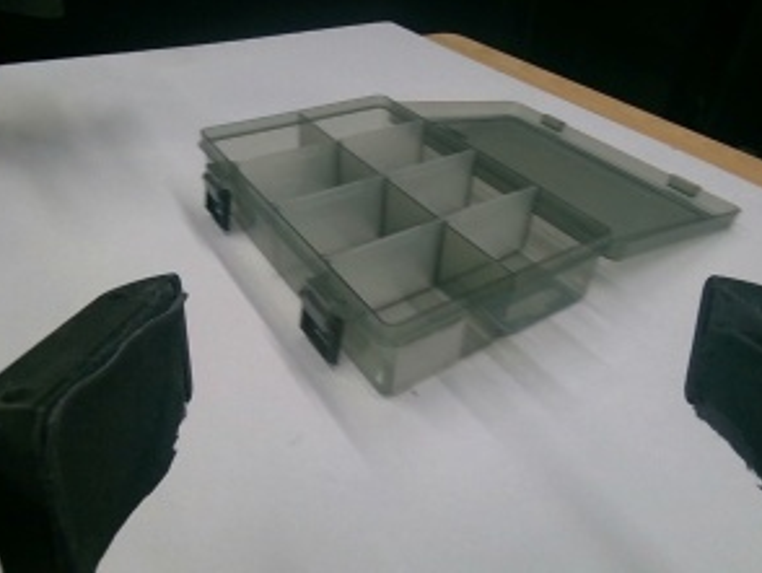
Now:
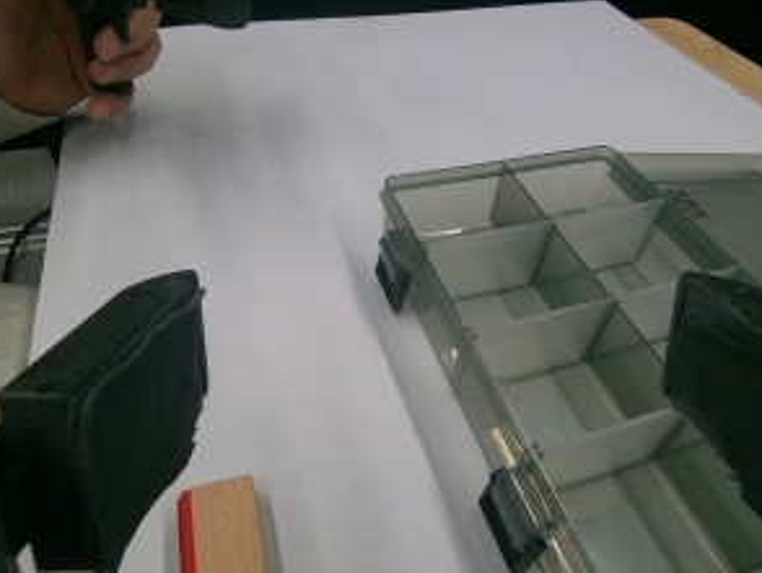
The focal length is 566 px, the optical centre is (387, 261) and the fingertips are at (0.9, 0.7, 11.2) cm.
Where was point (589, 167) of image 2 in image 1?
[372, 114]
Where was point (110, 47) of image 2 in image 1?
out of view
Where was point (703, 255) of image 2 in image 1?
[469, 158]
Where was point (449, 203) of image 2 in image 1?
[261, 146]
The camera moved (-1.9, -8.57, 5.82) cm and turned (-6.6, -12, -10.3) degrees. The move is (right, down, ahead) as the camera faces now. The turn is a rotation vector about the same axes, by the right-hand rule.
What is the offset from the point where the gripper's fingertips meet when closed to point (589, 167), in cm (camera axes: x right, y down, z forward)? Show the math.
Same point in image 1: (372, 114)
Lens distortion: small
With the camera's turn undone = (372, 114) rotated by (6.6, 12, 10.3) degrees = (528, 49)
Parallax in y = 49 - 167 = -118 px
Pixels from centre = 49 - 261 = -212 px
Depth = (focal length · move down - pixels from centre · move ahead) / parallax = (566 · (-8.57) - (-212) · 5.82) / (-118) = (-4850.62 - (-1233.84)) / (-118) = -3616.78 / (-118) = 30.7 cm
Right of the camera = (x - centre x) · depth / focal length = (589 - 387) · 30.7 / 566 = 11.0 cm
Down from the camera = (y - centre y) · depth / focal length = (167 - 261) · 30.7 / 566 = -5.1 cm
From the fingertips = (right, down, depth) - fingertips = (11.0, -5.1, 30.7) - (0.9, 0.7, 11.2) = (10.1, -5.8, 19.5) cm
Between the fingers? no
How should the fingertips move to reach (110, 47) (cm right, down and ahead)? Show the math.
Same point in image 1: out of view, so can't triangulate
Depth by eye ≈ 29.4 cm
Right of the camera ≈ -14.6 cm
Down from the camera ≈ -11.2 cm
From the fingertips = (right, down, depth) - fingertips = (-14.6, -11.2, 29.4) - (0.9, 0.7, 11.2) = (-15.5, -11.9, 18.2) cm
Between the fingers? no
